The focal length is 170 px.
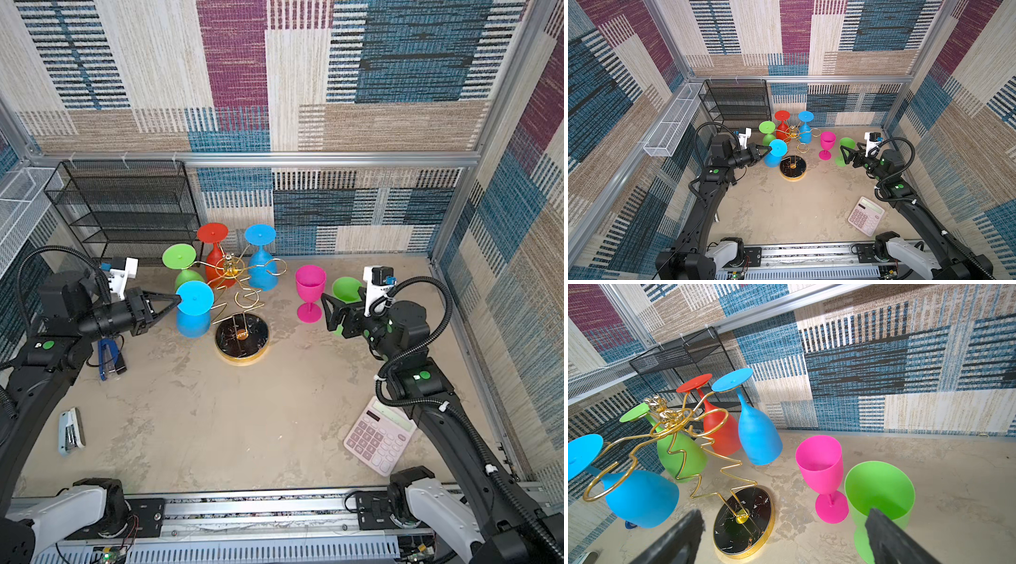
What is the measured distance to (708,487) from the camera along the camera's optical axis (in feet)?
1.784

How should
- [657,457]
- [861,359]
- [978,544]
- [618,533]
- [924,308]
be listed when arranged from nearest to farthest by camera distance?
[978,544] → [924,308] → [861,359] → [618,533] → [657,457]

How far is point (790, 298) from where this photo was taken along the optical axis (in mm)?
374

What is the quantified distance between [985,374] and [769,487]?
1.839 ft

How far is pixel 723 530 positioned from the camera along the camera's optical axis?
1.306 feet

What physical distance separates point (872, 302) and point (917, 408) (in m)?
0.284

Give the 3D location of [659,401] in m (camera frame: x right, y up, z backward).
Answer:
(-0.190, 0.030, -0.235)

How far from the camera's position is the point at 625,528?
0.504 meters

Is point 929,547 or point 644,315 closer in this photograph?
point 929,547

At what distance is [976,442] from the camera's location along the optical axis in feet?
1.393

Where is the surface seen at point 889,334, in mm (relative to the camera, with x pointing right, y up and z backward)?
(225, 192, -403)

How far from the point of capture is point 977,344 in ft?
1.189

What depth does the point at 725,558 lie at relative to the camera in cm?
37.0

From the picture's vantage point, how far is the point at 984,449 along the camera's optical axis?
40.7 cm

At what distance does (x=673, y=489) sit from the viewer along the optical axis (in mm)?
311

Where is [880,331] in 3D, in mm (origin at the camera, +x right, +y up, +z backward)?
(205, 201, -405)

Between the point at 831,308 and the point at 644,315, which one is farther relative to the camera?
the point at 644,315

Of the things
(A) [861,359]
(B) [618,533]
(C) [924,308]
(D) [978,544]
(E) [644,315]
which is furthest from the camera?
(E) [644,315]

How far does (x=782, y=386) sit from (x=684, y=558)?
547 mm

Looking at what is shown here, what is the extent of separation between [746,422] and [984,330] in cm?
48.9

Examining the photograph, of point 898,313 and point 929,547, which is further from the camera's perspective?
point 898,313

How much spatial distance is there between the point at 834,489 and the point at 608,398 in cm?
81.0

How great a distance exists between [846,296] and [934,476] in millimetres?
422
